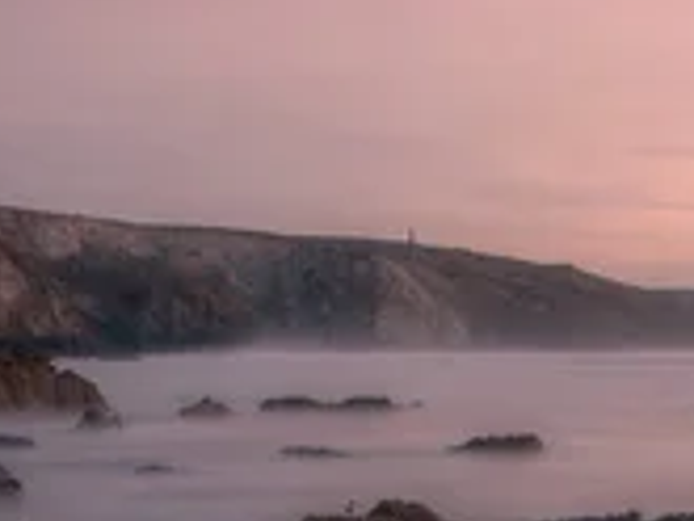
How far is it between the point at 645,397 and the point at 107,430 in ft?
82.7

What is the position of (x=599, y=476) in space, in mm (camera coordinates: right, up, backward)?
(3678, -3177, -29656)

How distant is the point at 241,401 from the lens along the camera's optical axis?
175 feet

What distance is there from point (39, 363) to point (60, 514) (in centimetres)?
2317

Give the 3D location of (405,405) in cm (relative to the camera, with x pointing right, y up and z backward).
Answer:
(154, -376, -5315)

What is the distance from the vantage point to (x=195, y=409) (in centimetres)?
4509

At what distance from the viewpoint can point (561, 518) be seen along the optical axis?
22.7 metres

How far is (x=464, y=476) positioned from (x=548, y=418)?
19.0 meters

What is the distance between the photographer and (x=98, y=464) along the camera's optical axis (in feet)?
100

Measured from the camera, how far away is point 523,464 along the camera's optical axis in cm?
3226

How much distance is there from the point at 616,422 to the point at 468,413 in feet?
17.4

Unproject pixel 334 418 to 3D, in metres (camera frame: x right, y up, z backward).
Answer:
(-0.25, -3.56, -46.47)

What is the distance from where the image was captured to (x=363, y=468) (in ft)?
102

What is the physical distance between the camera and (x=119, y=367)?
78.2 metres

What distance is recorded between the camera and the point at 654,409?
52.2 meters

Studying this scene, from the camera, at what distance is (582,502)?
25.3 m
